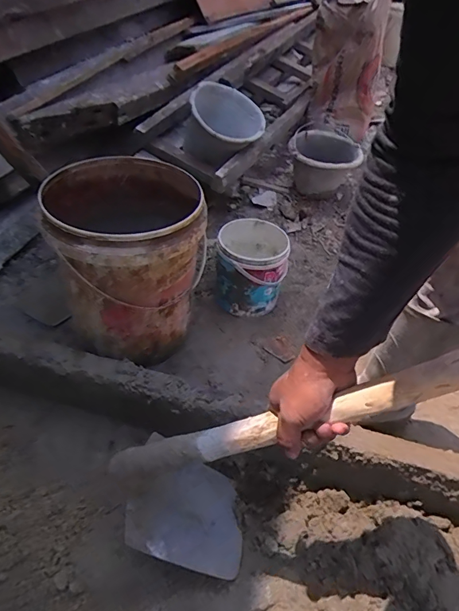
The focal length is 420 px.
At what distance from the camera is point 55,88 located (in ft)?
4.287

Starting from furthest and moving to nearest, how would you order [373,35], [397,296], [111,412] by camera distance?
[373,35], [111,412], [397,296]

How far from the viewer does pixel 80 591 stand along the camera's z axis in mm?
639

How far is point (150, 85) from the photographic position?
1.455 m

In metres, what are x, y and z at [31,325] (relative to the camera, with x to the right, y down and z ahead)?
(-0.479, 0.049, 1.015)

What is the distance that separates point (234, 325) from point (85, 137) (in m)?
0.735

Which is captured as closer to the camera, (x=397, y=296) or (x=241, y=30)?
(x=397, y=296)

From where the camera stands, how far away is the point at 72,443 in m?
0.814

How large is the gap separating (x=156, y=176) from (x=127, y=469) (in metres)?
0.607

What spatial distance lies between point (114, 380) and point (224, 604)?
0.395m

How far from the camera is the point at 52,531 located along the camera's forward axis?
68.5cm

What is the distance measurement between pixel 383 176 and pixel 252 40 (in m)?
2.002

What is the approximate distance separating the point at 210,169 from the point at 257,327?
521 mm

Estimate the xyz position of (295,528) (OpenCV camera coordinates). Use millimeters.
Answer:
(110, 370, 695)

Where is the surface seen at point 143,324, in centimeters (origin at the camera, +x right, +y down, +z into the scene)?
(-17.3, 3.9, 84.3)

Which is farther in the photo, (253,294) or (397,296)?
(253,294)

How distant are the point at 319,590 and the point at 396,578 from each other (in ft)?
0.396

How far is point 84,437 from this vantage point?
2.699 feet

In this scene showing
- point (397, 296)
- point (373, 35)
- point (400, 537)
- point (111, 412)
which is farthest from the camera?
point (373, 35)

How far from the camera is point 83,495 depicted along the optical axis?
73.5 cm

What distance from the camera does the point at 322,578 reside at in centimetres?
66.2

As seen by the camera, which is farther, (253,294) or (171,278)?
(253,294)

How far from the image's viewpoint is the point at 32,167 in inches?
34.22
